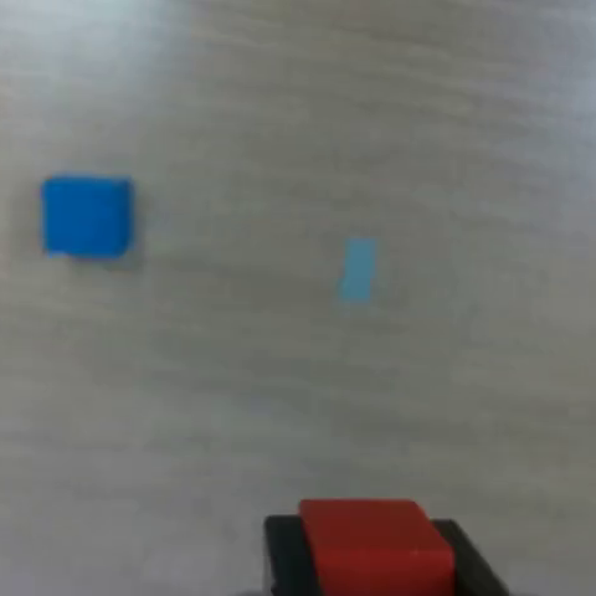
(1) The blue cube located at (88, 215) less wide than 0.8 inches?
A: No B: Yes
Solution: A
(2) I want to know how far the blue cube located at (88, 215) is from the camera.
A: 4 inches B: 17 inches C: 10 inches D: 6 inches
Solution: C
